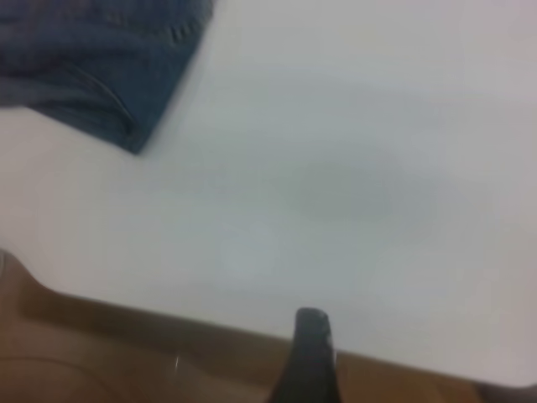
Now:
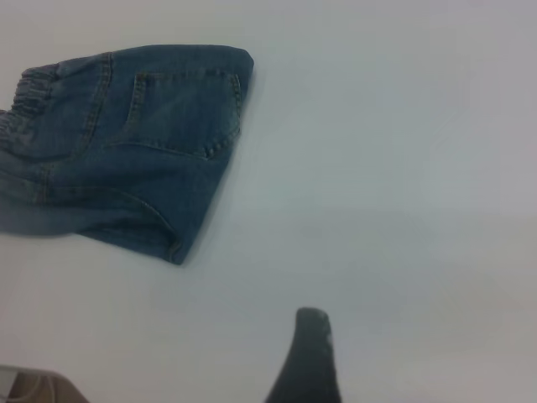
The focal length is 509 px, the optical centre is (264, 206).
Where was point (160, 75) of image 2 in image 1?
out of view
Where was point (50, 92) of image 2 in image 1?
out of view
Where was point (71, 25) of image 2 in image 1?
out of view
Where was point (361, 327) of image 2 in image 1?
[310, 233]
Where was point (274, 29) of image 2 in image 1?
out of view
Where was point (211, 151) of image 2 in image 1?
[178, 34]
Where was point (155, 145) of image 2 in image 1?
[117, 19]
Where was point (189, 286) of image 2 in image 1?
[145, 177]
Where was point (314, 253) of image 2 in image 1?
[274, 157]
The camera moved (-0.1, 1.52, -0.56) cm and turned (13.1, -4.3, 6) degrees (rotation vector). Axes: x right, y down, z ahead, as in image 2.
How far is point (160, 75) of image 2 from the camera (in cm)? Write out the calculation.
Match in image 1: out of view, so can't triangulate
Depth ≈ 57.4 cm
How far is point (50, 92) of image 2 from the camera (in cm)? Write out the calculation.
Match in image 1: out of view, so can't triangulate
Depth ≈ 58.8 cm
